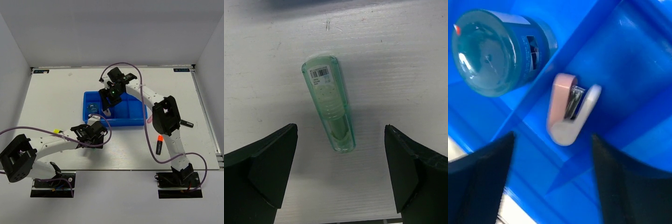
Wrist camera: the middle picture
how far is the pale green tube located at (328, 102) away from the gripper tips
Measure in cm. Tell me briefly.
Answer: The fingertips are 2.2 centimeters from the pale green tube located at (328, 102).
